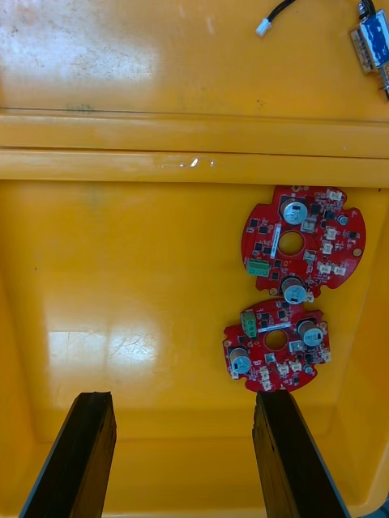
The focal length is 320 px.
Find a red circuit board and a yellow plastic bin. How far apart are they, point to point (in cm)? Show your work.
Red circuit board: at (295, 364), depth: about 27.8 cm
Yellow plastic bin: at (135, 265), depth: about 25.4 cm
Gap across the image: about 16.2 cm
Depth gap = 27.8 - 25.4 = 2.4 cm
Total distance = sqrt(gap across the image^2 + depth gap^2) = sqrt(16.2^2 + 2.4^2) = 16.4 cm
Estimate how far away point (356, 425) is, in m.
0.288
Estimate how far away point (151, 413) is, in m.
0.313
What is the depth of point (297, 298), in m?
0.240
